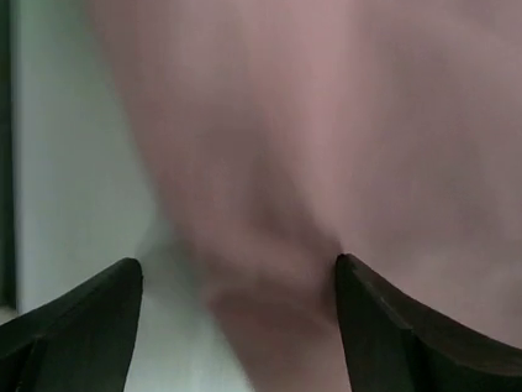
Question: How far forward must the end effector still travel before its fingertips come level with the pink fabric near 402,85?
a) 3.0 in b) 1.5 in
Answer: b)

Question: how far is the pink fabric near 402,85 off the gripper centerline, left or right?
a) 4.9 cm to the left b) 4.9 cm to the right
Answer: b)

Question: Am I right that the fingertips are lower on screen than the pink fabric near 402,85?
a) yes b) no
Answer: a)

